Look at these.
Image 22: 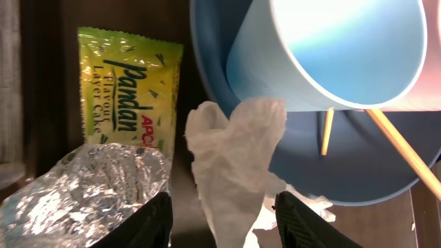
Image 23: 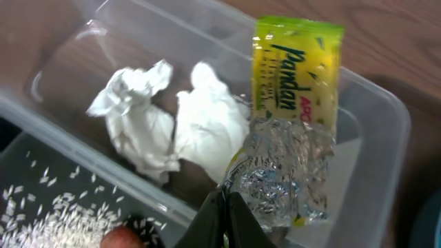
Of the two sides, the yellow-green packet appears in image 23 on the right.
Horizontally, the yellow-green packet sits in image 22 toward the left.
